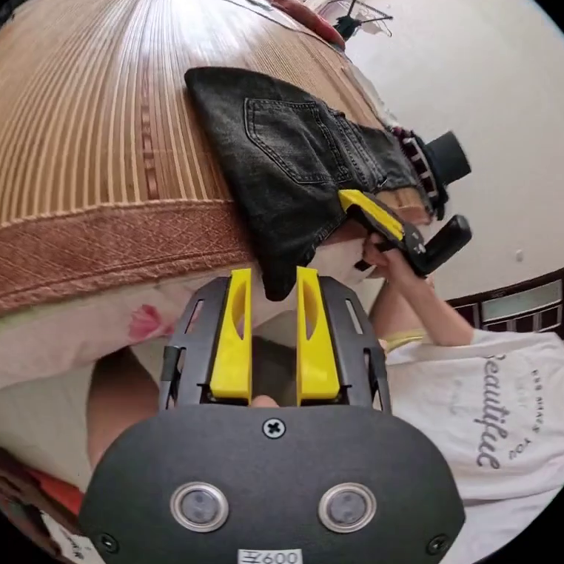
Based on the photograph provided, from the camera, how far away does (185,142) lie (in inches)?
10.55

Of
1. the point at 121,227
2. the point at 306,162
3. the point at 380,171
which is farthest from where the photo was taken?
the point at 380,171

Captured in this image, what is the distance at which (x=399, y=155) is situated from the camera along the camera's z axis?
3.177 ft

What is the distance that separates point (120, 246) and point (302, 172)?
342mm

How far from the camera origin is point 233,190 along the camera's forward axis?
303mm

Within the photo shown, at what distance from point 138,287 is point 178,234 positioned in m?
0.084

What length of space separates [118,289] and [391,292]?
109.5cm

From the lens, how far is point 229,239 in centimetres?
29.0

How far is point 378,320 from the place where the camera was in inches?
38.42

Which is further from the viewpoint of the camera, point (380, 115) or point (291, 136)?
point (380, 115)

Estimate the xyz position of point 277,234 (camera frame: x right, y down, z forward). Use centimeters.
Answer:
(-0.6, -7.4, 31.6)

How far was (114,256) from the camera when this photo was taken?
0.641ft

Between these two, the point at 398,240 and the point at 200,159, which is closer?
the point at 200,159

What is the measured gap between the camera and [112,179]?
0.639 ft

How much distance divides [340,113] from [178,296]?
29.24 inches

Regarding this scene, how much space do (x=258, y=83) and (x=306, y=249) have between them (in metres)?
0.405

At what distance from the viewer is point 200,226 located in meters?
0.265

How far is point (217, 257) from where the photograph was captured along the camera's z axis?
276 mm

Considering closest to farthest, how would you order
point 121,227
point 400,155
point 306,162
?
1. point 121,227
2. point 306,162
3. point 400,155

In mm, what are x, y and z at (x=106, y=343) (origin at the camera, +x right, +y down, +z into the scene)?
(-241, 90, 221)

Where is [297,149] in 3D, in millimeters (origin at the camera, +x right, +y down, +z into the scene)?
(34, -272, 380)

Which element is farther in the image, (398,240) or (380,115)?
(380,115)

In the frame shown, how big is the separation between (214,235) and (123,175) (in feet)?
0.506
